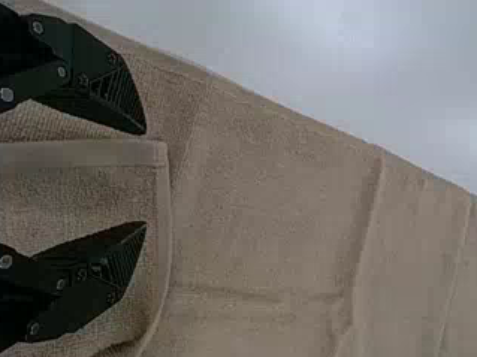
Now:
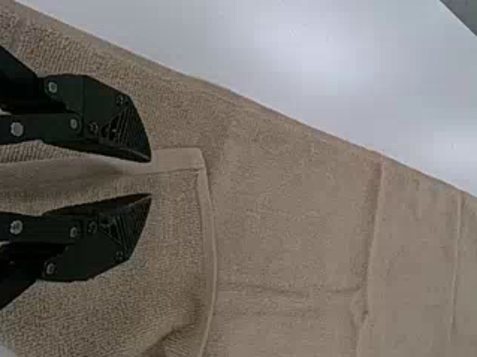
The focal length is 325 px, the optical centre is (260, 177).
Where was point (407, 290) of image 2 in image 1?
[397, 299]
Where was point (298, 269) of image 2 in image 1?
[272, 273]
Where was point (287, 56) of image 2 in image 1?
[280, 30]
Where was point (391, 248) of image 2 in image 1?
[383, 254]
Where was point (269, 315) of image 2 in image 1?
[234, 321]
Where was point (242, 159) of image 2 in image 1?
[214, 148]
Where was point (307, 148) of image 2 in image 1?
[294, 139]
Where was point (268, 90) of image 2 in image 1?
[253, 69]
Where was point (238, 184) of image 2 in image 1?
[206, 176]
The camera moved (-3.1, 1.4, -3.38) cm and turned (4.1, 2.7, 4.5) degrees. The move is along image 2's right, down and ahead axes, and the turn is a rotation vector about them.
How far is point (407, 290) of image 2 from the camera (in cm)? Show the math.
In image 1: (397, 299)
Lens distortion: small
Without the rotation = (397, 299) rotated by (-4.1, -2.7, -4.5) degrees = (393, 313)
Shift in y = 313 - 290 = 23 px
Pixels from centre = 313 - 177 = 136 px
Depth = (focal length · move down - pixels from centre · move ahead) / shift = (325 · 1.4 - 136 · (-3.38)) / 23 = (455 - (-459.68)) / 23 = 914.68 / 23 = 39.8 cm
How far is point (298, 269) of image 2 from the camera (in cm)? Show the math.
In image 1: (272, 273)
Lens distortion: small
Without the rotation = (272, 273) rotated by (-4.1, -2.7, -4.5) degrees = (265, 298)
Shift in x = 265 - 298 = -33 px
Pixels from centre = 265 - 260 = 5 px
Depth = (focal length · move right - pixels from centre · move ahead) / shift = (325 · (-3.1) - 5 · (-3.38)) / (-33) = (-1007.5 - (-16.9)) / (-33) = -990.6 / (-33) = 30.0 cm
